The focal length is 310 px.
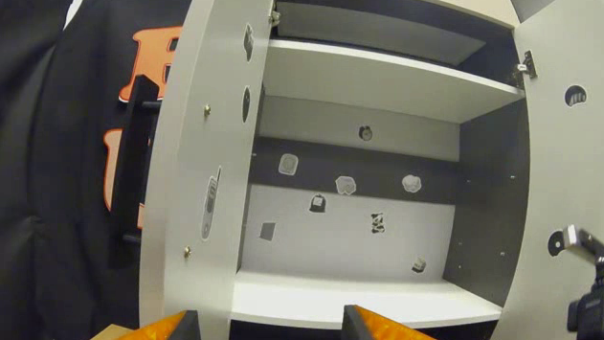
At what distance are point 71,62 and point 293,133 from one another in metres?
0.818

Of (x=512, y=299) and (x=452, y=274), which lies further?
(x=452, y=274)

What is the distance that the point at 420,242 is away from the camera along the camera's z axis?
705 mm

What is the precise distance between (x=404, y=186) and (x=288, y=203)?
0.284m

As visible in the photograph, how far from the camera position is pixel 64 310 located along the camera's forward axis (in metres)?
0.667

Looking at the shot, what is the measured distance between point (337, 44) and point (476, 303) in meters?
0.739

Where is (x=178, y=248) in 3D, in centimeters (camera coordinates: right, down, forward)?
(-7.2, 5.3, 16.5)

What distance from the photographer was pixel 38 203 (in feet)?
2.135

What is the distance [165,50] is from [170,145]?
880 millimetres

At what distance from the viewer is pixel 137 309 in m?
0.753

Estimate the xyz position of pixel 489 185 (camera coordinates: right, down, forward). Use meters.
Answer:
(0.402, 0.035, 0.565)

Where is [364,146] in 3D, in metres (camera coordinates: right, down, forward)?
(0.151, -0.065, 0.726)

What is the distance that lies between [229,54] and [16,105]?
0.866m

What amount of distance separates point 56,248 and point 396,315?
3.092 ft

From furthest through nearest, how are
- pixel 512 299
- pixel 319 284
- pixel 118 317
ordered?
pixel 118 317
pixel 319 284
pixel 512 299

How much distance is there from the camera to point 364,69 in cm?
51.1

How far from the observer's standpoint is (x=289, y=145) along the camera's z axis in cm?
72.8

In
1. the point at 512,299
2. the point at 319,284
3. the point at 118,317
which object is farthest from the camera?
the point at 118,317

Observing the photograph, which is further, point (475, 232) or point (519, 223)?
point (475, 232)

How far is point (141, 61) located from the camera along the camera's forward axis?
818 millimetres

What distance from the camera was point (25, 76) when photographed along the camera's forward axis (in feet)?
2.003

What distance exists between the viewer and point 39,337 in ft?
1.833

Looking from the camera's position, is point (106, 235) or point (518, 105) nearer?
point (518, 105)
